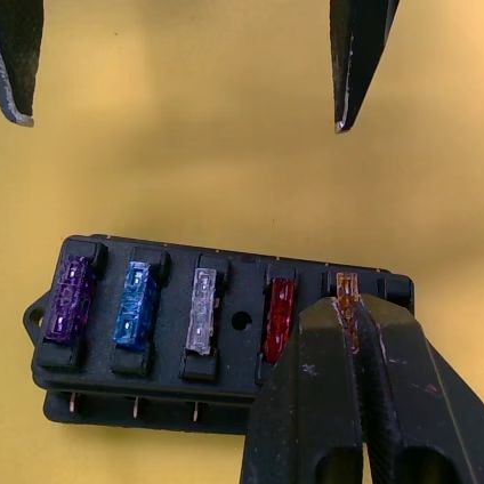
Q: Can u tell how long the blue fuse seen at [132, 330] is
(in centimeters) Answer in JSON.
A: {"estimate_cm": 2.2}
